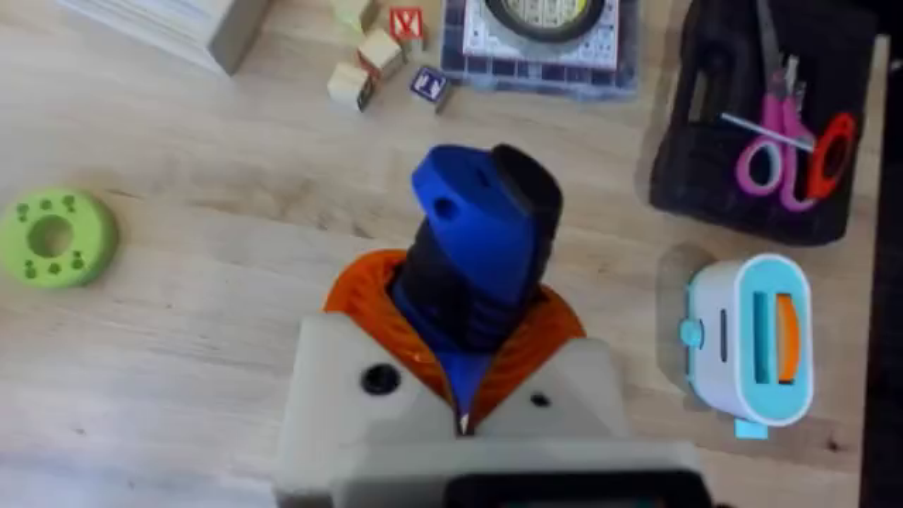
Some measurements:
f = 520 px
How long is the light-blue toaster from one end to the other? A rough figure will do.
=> 148 mm
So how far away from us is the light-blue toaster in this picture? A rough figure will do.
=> 407 mm
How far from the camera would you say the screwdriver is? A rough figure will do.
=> 156 mm
